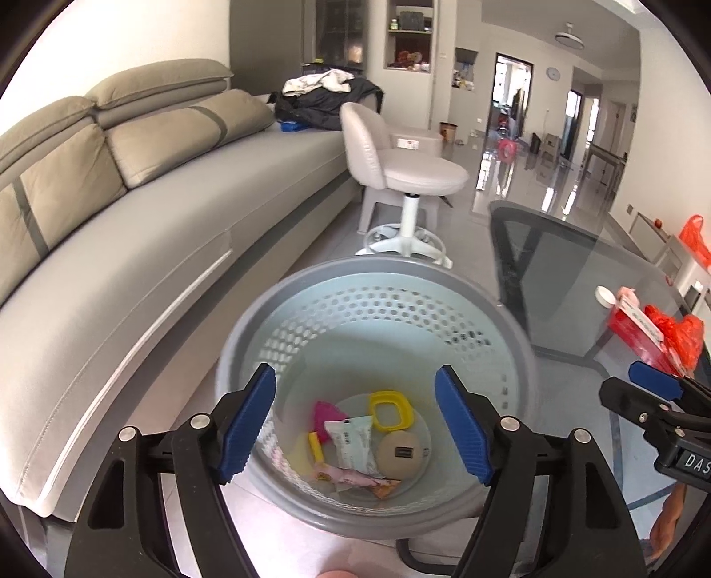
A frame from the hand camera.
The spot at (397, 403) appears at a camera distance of 416 millimeters.
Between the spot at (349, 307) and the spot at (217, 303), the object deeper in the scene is the spot at (217, 303).
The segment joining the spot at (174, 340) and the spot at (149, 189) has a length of 477 millimeters.
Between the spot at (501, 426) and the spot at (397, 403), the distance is 374 millimeters.
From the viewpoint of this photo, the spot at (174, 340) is 407 millimeters away.
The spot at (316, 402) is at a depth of 374 millimeters.
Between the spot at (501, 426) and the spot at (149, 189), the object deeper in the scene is the spot at (149, 189).
